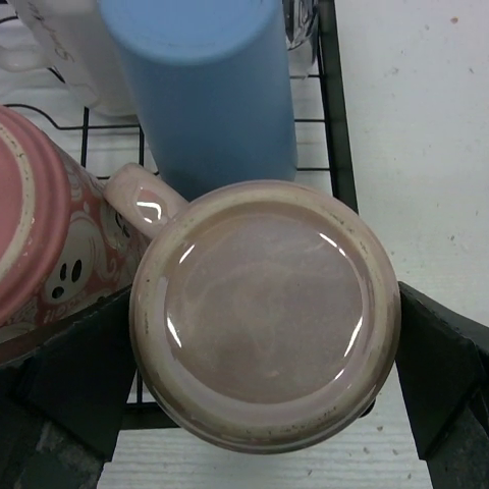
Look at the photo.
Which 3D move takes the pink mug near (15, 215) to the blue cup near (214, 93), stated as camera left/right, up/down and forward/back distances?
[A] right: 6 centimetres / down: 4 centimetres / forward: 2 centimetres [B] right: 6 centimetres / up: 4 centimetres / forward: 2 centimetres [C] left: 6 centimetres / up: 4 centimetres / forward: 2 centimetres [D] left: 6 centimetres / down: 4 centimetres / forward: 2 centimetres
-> B
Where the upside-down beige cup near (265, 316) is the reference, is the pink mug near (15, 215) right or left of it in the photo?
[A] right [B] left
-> B
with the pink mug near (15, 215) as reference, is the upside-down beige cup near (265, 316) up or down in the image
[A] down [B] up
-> A
